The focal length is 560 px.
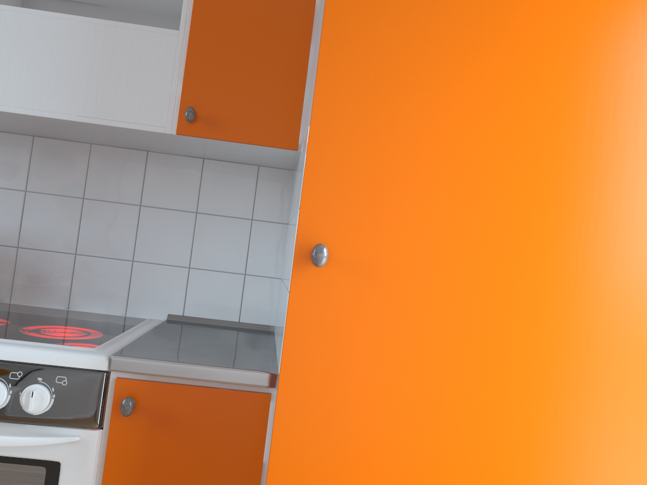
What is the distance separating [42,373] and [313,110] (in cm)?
79

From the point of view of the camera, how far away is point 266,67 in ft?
5.09

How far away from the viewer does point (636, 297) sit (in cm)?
96

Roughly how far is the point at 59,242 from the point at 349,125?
4.13 feet

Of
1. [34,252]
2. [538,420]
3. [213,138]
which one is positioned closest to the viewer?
[538,420]

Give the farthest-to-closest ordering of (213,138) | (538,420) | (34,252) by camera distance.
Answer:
(34,252) > (213,138) > (538,420)

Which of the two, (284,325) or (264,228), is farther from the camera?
(264,228)

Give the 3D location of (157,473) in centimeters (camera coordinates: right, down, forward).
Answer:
(-32, 51, 119)

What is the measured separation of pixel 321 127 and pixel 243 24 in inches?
28.3

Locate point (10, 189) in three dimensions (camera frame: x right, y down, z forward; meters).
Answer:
(-0.97, -0.16, 1.84)

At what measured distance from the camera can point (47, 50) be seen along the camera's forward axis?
1522 mm

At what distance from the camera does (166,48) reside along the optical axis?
154 cm

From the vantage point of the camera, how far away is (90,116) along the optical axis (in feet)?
5.00

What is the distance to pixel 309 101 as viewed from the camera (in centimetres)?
150

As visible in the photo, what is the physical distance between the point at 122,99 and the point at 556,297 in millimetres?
1194

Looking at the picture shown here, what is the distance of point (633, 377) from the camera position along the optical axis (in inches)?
37.7

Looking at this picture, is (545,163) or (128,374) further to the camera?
(128,374)

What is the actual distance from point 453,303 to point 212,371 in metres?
0.54

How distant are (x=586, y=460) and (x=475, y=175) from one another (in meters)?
0.52

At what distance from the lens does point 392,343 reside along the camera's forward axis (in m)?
0.97

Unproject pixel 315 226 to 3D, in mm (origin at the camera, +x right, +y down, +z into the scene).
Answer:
(16, -17, 977)

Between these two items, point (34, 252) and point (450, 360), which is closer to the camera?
point (450, 360)

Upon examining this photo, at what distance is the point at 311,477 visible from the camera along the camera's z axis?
0.96 m
